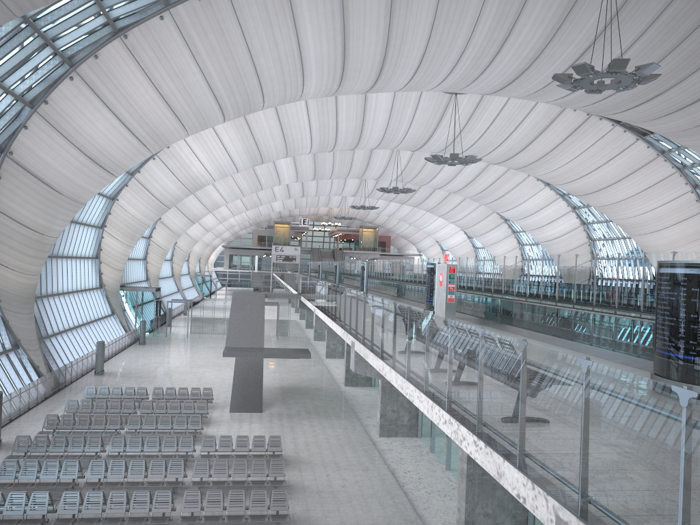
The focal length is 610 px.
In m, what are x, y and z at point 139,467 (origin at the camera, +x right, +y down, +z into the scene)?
(-6.02, 5.88, 17.36)

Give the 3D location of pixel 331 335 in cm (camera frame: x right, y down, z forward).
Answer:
(-131, 531, 4379)

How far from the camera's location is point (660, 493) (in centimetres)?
324

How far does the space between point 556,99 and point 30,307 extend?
30595 millimetres

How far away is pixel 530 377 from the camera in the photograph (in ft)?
15.8

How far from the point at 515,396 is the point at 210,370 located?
109ft

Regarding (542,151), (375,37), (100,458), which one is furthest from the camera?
(542,151)

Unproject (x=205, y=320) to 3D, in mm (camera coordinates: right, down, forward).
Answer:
(-12343, 4990, 51753)

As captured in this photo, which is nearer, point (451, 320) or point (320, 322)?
point (451, 320)

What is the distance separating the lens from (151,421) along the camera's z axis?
22.0 m

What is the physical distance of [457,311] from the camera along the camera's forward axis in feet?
69.5

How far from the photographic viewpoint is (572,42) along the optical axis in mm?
28744

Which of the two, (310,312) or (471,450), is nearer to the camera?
(471,450)

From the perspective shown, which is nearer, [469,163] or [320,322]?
[320,322]

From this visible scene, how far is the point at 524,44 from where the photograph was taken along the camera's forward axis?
28.8 metres

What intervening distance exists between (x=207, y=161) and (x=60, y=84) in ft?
69.2

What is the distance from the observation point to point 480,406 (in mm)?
5862

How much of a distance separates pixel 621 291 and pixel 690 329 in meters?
6.49

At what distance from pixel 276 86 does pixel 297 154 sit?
20.9 m

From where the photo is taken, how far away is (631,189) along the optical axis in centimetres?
5011

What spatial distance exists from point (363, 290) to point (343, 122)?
55.0ft

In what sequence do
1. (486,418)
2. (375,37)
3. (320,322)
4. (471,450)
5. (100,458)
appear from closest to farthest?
1. (486,418)
2. (471,450)
3. (100,458)
4. (320,322)
5. (375,37)

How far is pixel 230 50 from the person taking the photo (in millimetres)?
25885
